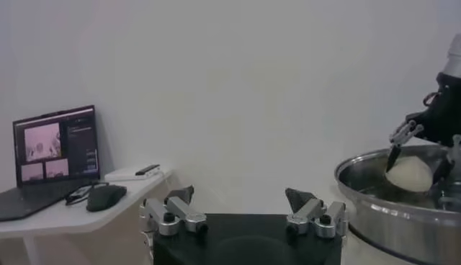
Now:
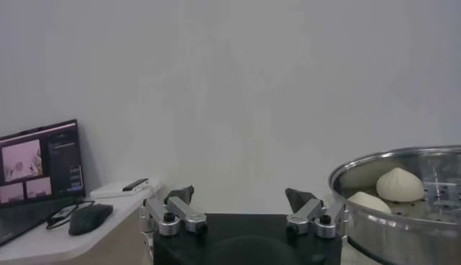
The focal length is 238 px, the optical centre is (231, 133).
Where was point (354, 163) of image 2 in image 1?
[361, 158]
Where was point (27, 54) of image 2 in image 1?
[50, 40]
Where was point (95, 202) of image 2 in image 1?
[110, 184]
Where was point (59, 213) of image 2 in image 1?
[76, 192]
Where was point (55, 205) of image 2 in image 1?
[71, 185]
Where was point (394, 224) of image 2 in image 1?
[396, 213]
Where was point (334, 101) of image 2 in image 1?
[345, 97]
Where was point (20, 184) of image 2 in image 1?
[40, 164]
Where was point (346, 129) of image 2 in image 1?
[356, 126]
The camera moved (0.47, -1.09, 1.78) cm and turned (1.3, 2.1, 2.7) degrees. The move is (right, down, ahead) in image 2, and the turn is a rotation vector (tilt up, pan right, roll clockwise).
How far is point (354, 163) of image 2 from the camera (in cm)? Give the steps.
Match in image 1: (361, 158)
Lens distortion: small
Corrected for the turn = (361, 158) rotated by (-1.3, -2.1, -2.7) degrees = (351, 157)
Parallax in y = 157 - 163 = -6 px, too small to triangulate
Depth ≈ 46.8 cm
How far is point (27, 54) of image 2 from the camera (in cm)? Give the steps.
Match in image 1: (50, 40)
Lens distortion: small
Corrected for the turn = (50, 40) rotated by (-1.3, -2.1, -2.7) degrees = (33, 53)
Parallax in x = 33 - 27 = 6 px, too small to triangulate
Depth ≈ 79.6 cm
